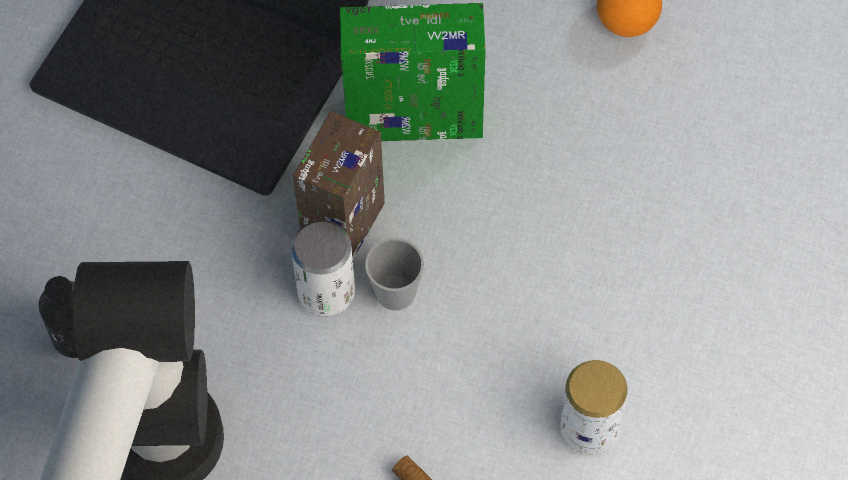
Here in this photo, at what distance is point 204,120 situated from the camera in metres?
2.598

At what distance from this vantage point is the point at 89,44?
2.645 meters

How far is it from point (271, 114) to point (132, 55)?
18.9cm

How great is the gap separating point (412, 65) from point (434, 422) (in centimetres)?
39.8

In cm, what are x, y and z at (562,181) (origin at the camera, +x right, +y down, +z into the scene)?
(16.3, -6.9, 257.2)

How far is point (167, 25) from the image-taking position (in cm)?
265.5

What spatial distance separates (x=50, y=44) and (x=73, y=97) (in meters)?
0.089

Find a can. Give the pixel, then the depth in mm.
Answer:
[323,268], 2391 mm

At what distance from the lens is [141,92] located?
2615 mm

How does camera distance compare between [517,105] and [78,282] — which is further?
[517,105]

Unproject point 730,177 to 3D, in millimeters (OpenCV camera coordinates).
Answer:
(360, -73, 2572)

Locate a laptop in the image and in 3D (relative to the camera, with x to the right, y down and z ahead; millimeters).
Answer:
[202, 77], at (-265, -195, 2623)

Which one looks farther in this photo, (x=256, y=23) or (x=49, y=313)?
(x=256, y=23)

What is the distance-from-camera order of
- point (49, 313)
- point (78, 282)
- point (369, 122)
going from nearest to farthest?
point (78, 282)
point (49, 313)
point (369, 122)

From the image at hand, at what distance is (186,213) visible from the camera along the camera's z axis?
2558 mm

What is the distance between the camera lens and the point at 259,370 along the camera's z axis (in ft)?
8.107

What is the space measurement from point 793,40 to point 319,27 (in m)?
0.574

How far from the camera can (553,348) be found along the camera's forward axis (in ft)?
8.135

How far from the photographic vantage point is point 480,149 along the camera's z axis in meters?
2.591
